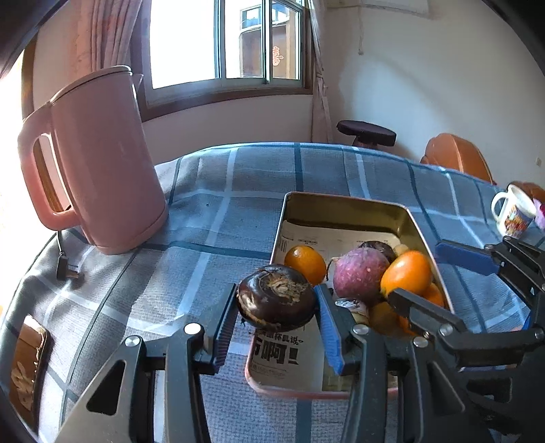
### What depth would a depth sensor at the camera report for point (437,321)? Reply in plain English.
The distance from the camera to point (437,321) is 3.0 inches.

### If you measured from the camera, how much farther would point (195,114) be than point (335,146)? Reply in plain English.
In this image, point (195,114) is behind point (335,146) by roughly 25.1 inches.

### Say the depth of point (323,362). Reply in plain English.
Relative to the camera, point (323,362) sits at a depth of 5.3 inches.

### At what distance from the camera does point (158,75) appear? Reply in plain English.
Along the camera's viewing axis, point (158,75) is 28.5 inches out.

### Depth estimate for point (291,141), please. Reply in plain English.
In camera coordinates, point (291,141) has a depth of 76.4 inches.

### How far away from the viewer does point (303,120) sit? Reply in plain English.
The camera is separated from point (303,120) by 78.1 inches.

